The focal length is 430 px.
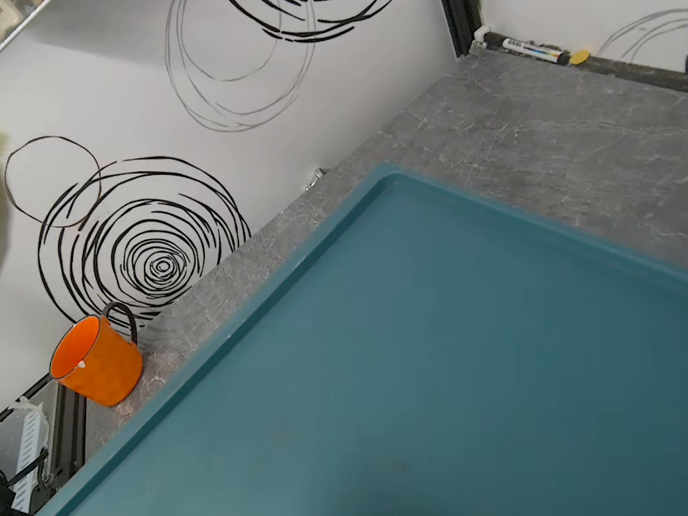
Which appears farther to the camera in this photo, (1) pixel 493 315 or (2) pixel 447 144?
(2) pixel 447 144

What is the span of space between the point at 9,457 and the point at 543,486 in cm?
73.7

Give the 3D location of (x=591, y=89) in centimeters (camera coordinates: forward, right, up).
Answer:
(49.8, 23.5, 15.0)

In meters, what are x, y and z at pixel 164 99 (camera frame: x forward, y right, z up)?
(0.541, -0.234, 0.190)

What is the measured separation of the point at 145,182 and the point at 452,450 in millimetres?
575

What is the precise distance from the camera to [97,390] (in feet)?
1.582

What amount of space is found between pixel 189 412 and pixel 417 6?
2.088 ft

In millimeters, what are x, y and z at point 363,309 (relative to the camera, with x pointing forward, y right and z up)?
(144, 5, -16)

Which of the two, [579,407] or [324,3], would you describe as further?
[324,3]

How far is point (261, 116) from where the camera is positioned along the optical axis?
0.611 meters

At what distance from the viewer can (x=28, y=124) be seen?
47.8cm

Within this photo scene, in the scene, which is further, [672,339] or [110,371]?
[110,371]

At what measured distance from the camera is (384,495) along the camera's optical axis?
104mm

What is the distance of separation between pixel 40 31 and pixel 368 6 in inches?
15.99

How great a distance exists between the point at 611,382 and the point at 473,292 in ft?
0.126

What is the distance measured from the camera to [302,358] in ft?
0.458

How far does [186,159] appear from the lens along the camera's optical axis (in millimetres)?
586

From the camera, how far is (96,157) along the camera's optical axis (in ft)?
1.741

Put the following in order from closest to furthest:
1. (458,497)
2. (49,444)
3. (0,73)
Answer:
(458,497), (0,73), (49,444)

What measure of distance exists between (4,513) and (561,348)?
501mm

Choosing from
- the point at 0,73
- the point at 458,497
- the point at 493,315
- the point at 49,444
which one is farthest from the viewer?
the point at 49,444

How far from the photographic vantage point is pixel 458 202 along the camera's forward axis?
0.517 feet

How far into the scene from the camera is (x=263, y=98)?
23.69 inches
